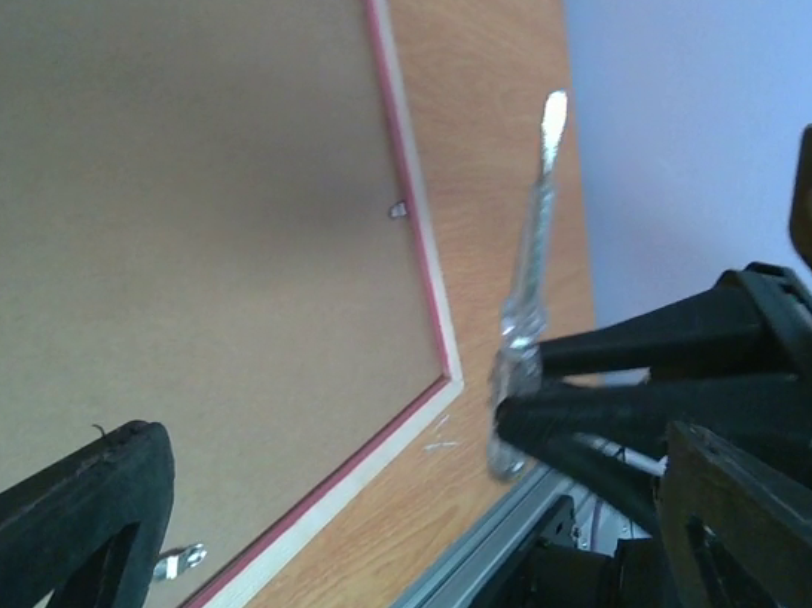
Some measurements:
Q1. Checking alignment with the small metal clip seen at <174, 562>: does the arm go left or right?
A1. left

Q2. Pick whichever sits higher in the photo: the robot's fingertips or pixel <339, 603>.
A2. the robot's fingertips

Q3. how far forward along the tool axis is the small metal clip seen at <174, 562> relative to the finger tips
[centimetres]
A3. 7.2cm

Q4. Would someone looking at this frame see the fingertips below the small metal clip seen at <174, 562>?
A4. no

